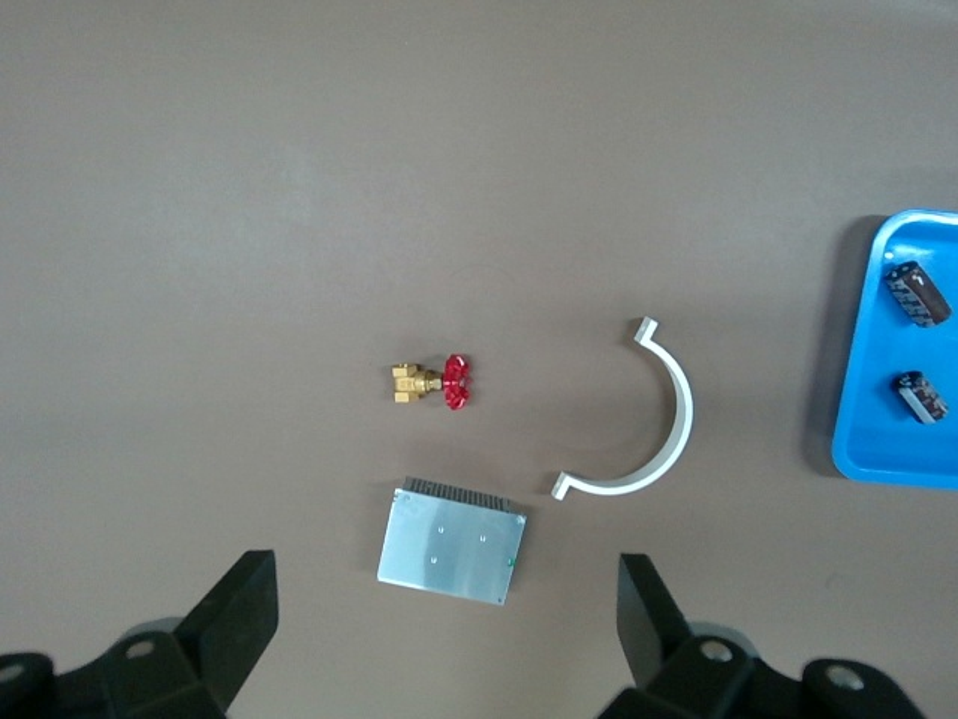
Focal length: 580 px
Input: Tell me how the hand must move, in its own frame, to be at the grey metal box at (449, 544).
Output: Left 2.4 centimetres, down 14.7 centimetres, forward 39.1 centimetres
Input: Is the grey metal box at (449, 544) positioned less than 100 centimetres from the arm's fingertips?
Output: Yep
